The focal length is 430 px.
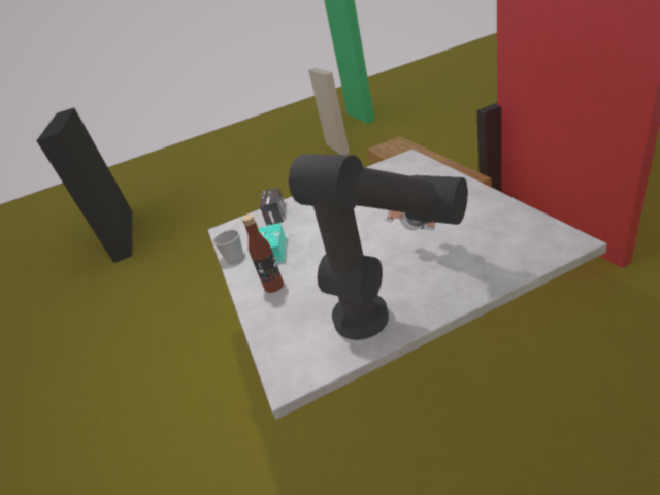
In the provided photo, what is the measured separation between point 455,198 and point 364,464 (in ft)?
3.465

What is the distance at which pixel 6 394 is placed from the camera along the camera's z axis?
220.1 centimetres

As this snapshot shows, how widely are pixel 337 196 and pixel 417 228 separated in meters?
0.385

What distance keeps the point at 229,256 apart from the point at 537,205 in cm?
174.3

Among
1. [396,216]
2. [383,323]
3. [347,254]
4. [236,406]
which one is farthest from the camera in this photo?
[236,406]

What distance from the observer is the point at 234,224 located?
1584 mm

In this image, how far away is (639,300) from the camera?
5.864 ft

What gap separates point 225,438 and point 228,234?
864 millimetres

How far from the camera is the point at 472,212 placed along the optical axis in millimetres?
1293

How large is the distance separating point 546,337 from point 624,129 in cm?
87.8

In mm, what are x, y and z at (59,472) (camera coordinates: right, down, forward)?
(-1100, 916, 1738)

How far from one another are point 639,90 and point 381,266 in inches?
52.81

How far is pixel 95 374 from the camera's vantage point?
2.171m

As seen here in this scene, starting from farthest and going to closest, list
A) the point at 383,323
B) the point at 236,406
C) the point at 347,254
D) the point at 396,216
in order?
the point at 236,406 > the point at 396,216 > the point at 383,323 > the point at 347,254

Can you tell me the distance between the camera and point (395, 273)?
44.90 inches

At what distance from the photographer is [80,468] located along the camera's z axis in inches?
68.13

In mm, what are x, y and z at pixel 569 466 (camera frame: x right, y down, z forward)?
(747, 682, 1332)

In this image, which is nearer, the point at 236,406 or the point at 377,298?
the point at 377,298

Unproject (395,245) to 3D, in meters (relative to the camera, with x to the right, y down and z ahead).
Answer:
(0.190, -0.004, 1.244)

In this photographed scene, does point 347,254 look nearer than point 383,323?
Yes

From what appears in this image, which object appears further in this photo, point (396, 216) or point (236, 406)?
point (236, 406)

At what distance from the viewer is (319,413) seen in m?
1.693

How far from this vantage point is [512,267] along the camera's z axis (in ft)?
3.473
